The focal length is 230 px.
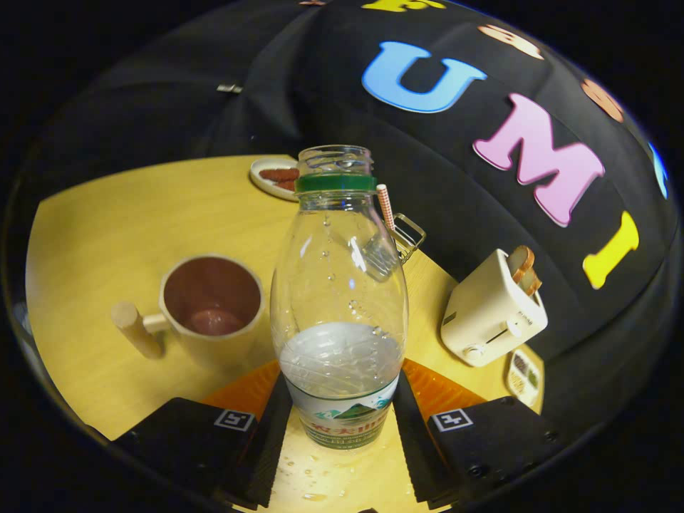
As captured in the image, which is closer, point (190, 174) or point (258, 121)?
point (190, 174)

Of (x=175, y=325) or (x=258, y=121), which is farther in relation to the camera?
(x=258, y=121)

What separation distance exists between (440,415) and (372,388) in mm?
36

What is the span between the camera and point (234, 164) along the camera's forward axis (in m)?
0.562

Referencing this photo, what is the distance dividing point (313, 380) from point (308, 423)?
0.171 ft

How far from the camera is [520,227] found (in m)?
0.469

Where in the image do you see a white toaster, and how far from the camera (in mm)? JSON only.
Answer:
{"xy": [492, 309], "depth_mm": 267}

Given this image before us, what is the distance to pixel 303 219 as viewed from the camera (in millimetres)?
94

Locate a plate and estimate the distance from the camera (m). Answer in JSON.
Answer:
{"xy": [257, 179], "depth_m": 0.486}

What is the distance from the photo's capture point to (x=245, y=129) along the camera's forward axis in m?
0.762

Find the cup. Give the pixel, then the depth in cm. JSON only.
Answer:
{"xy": [212, 303], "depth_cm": 19.8}

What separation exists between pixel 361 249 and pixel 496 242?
1.922 feet

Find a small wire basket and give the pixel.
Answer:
(407, 235)

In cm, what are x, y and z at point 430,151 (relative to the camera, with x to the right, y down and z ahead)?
(23.0, -32.0, 52.5)

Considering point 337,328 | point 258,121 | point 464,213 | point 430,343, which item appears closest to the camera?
point 337,328

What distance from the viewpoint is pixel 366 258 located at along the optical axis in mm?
90

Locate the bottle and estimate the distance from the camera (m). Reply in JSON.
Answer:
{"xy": [339, 300], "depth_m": 0.087}

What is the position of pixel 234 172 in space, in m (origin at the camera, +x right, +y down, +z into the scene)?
(-0.276, -0.250, 0.522)

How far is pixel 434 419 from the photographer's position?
66 mm

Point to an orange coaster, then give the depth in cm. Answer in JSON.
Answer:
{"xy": [447, 390], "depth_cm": 9.2}

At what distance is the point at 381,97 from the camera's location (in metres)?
0.517

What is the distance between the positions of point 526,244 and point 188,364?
72.2cm

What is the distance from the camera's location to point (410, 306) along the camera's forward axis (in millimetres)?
379
